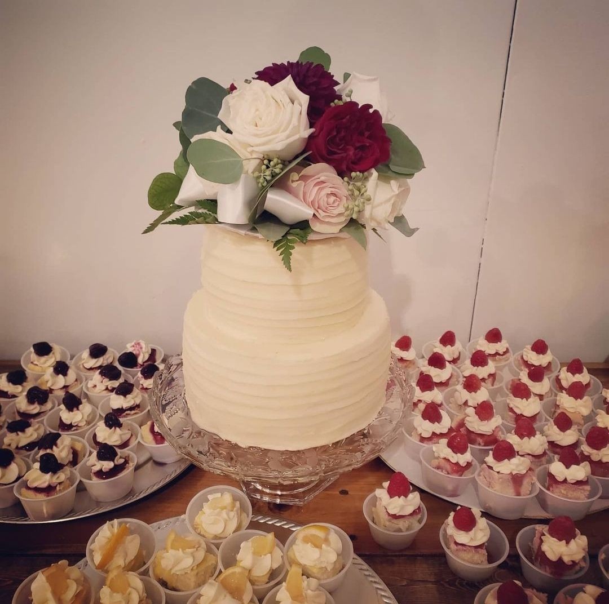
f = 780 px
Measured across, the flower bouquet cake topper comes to 23.8 centimetres.
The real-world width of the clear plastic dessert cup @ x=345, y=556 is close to 6.6 centimetres.
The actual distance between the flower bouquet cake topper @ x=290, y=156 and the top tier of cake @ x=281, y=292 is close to 12.5 centimetres.
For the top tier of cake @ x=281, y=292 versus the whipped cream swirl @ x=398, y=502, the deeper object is the whipped cream swirl.
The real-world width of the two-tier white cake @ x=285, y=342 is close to 21.1 centimetres.
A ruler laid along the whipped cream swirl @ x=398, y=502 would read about 4.9 centimetres.
